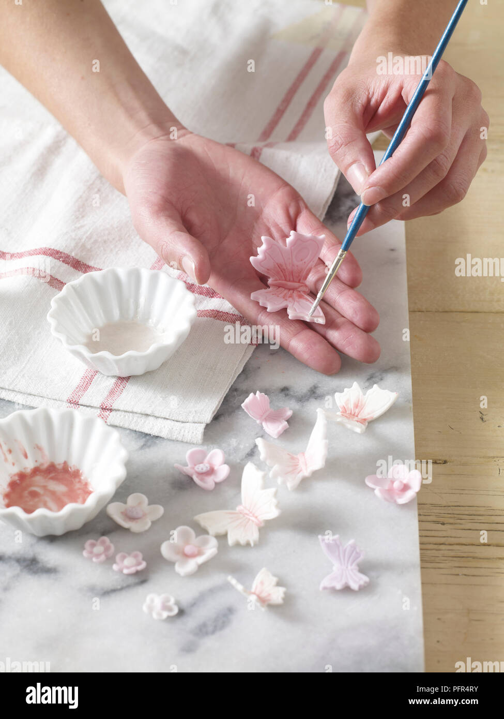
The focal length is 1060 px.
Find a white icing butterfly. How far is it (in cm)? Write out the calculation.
Position in the image: (244, 512)
Opposite edges: (214, 536), (265, 472)
Size in pixels = sqrt((265 - 214)^2 + (536 - 472)^2) = 82 px
Real size: about 3.6 cm
Depth = focal length * real size / size in pixels = 1060 * 3.6 / 82 = 46.5 cm
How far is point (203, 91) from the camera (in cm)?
74.0
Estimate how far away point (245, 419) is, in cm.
52.1
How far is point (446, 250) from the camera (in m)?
0.635
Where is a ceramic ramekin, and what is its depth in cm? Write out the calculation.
Position in the image: (122, 306)
Opposite edges: (47, 319), (196, 312)
Size in pixels = sqrt((196 - 47)^2 + (319 - 312)^2) = 149 px
Real size: about 7.7 cm
Depth = focal length * real size / size in pixels = 1060 * 7.7 / 149 = 54.8 cm
